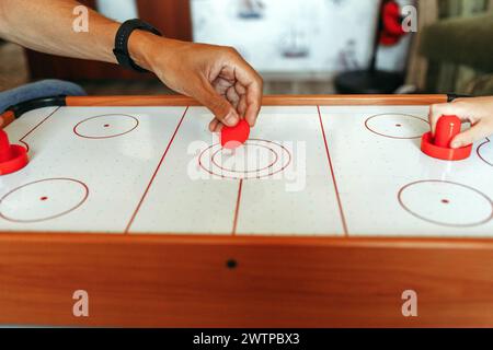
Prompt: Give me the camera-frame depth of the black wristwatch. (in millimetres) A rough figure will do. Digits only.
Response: 850

